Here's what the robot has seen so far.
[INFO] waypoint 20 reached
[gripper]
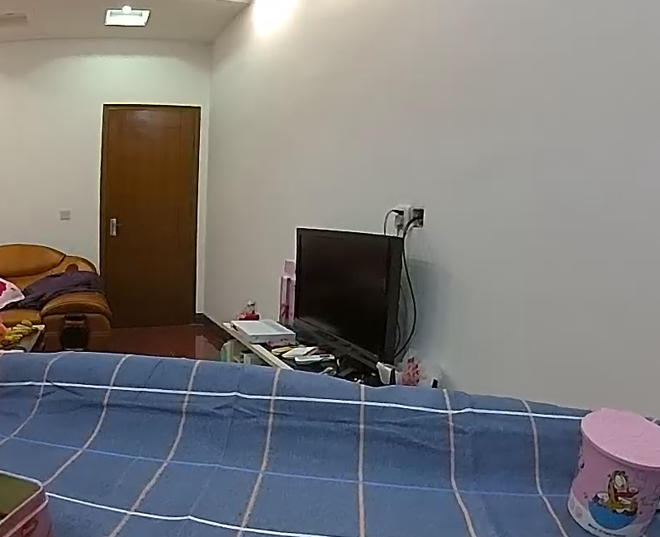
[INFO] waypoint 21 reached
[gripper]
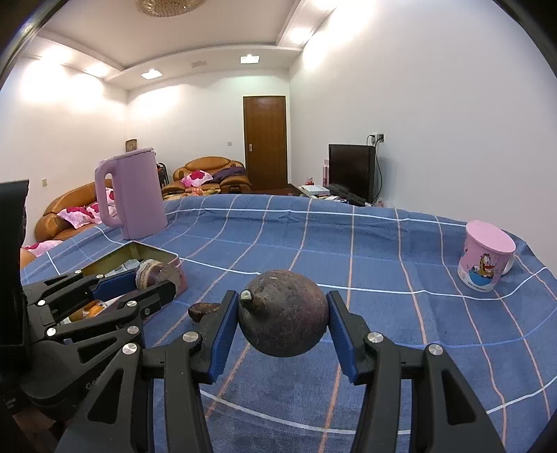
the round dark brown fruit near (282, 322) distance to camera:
0.09 metres.
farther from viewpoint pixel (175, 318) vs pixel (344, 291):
Pixel (344, 291).
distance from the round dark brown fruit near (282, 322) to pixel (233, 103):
4.59 metres.
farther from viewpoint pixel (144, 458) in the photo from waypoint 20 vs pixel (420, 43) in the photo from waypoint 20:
Pixel (420, 43) in the photo from waypoint 20.
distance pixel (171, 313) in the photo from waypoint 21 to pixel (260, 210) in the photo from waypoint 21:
0.28 metres.
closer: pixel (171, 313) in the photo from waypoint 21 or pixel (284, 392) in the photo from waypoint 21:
Pixel (284, 392) in the photo from waypoint 21.
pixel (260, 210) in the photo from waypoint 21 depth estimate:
0.45 metres.
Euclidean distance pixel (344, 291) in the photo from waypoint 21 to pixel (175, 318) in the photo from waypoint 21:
0.21 metres.
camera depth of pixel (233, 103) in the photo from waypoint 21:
3.61 metres.
